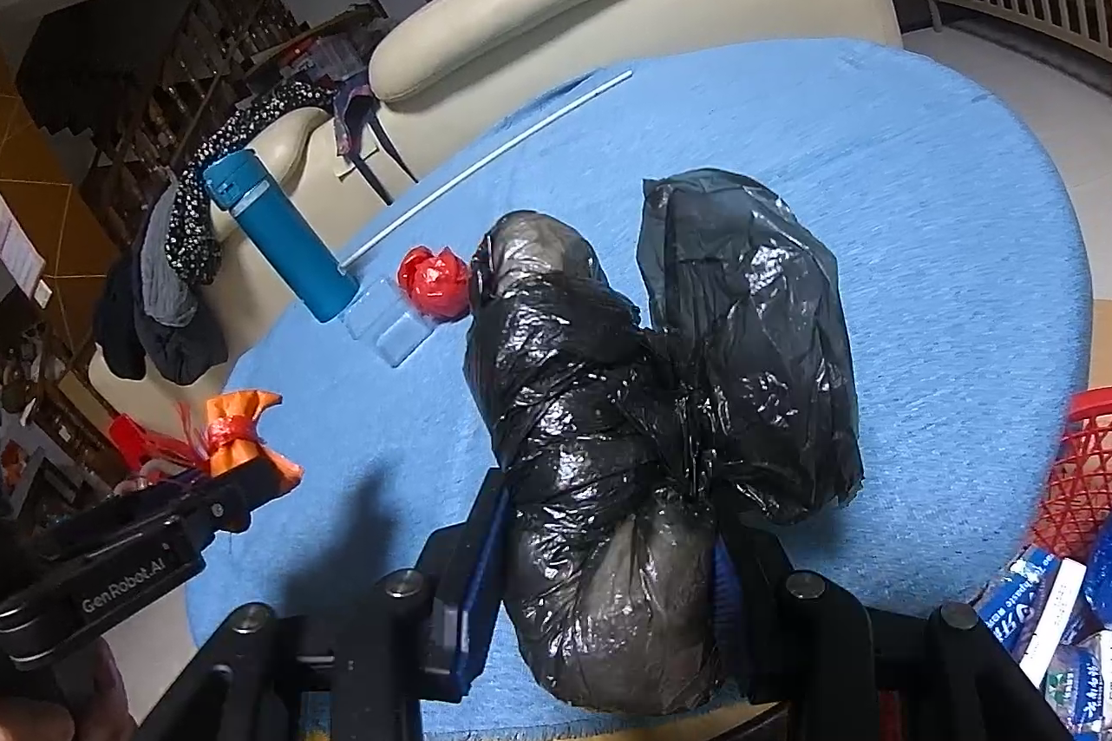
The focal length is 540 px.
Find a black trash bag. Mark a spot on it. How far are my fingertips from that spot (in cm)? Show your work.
Where the fingertips would meet: pixel (600, 488), depth ~ 12.9 cm
Black trash bag: pixel (610, 565), depth ~ 9.2 cm
Forward = object depth - fingertip depth = 9.2 - 12.9 = -3.7 cm
Right of the fingertips ~ 0.2 cm
Down from the fingertips ~ 0.4 cm
Straight-line distance = sqrt(forward**2 + right**2 + down**2) = sqrt((-3.7)**2 + 0.2**2 + 0.4**2) = 3.7 cm
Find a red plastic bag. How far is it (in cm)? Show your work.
Pixel: (431, 279)
Edges: (433, 253), (433, 317)
Size in pixels = 317 - 253 = 64 px
Physical size ~ 4.8 cm
Depth = focal length * physical size / size in pixels = 540 * 4.8 / 64 = 40.5 cm
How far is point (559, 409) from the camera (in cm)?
10.3
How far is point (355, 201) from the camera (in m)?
0.921
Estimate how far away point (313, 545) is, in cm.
28.5
